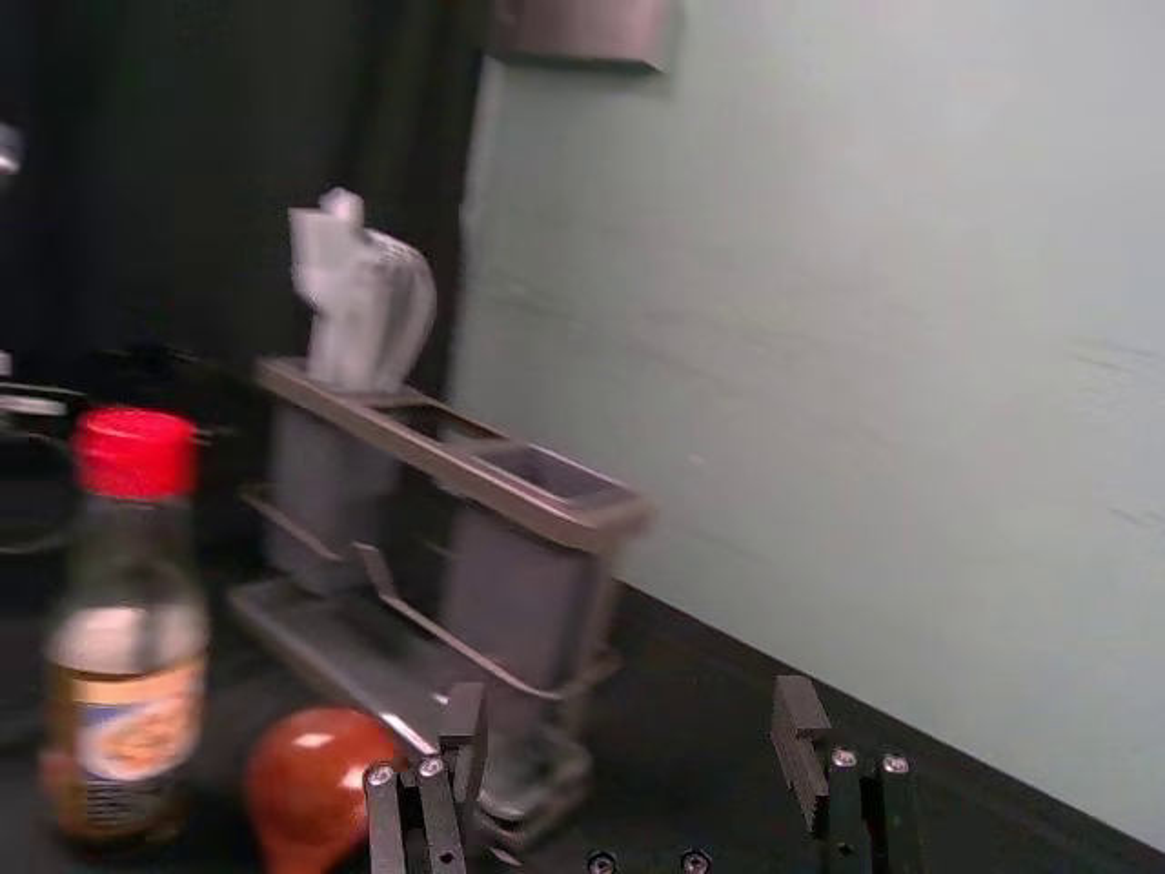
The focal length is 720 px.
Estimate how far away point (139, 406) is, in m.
0.442
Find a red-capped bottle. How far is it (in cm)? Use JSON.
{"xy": [131, 629], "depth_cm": 25.2}
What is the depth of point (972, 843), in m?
0.399
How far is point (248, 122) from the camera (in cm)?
83.4
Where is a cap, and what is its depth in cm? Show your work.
Pixel: (135, 454)
Endpoints: (134, 408), (134, 497)
Apparent size = 497 − 408 = 89 px
Real size ≈ 3.1 cm
Distance = focal length × real size / apparent size = 720 × 3.1 / 89 = 25.1 cm
